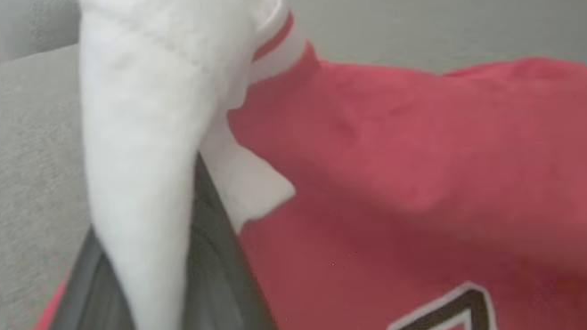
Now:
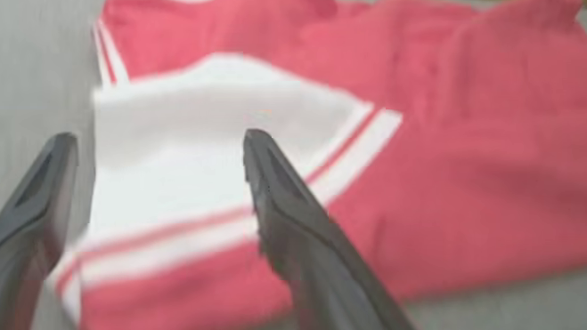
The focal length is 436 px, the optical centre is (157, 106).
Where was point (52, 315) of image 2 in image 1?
out of view
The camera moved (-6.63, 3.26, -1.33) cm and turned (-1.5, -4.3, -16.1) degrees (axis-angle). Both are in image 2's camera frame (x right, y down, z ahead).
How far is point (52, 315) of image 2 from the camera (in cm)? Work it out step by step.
Same point in image 1: out of view, so can't triangulate
Depth by eye ≈ 13.6 cm
